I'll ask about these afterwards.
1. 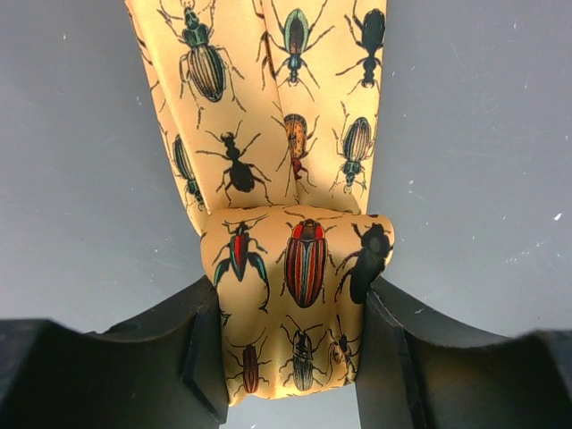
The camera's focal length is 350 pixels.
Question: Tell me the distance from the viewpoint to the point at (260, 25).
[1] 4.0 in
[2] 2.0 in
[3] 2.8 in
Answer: 1

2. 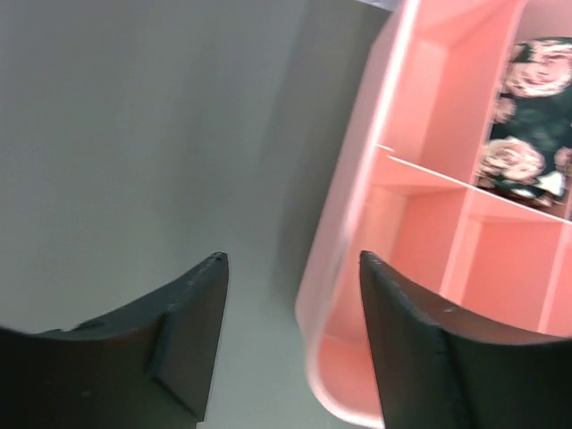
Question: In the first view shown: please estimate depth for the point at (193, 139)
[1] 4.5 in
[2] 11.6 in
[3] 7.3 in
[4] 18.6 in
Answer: 1

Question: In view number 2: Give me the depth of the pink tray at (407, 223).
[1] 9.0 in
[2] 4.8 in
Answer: 1

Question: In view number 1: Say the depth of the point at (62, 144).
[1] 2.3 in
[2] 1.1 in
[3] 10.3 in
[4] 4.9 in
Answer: 4

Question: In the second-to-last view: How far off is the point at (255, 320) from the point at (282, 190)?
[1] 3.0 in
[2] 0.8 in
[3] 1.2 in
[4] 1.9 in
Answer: 4

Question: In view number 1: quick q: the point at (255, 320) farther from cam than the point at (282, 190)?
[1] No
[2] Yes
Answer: 1

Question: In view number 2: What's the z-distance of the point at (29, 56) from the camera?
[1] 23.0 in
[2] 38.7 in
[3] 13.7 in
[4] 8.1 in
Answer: 4

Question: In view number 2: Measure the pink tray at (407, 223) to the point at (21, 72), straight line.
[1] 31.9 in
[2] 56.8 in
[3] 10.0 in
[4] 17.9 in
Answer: 3

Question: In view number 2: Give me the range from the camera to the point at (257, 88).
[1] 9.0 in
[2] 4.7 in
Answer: 1

